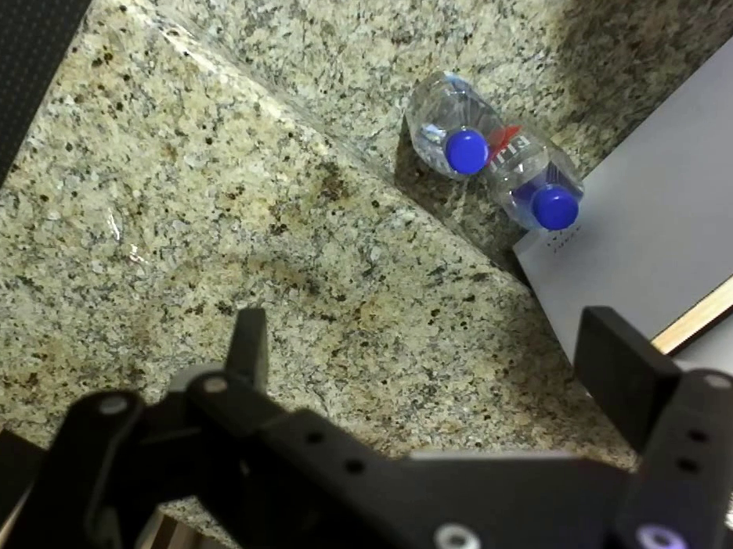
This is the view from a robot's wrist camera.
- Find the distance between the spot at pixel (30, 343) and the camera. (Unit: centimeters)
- 57.8 centimeters.
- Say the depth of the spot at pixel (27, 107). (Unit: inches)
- 53.6 inches.
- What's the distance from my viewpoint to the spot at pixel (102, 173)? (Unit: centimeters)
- 49.3 centimeters.
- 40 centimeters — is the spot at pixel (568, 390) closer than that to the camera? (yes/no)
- No.
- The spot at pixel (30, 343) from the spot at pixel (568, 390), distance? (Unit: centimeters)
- 55.9 centimeters.
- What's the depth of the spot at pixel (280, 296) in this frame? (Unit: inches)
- 21.6 inches.
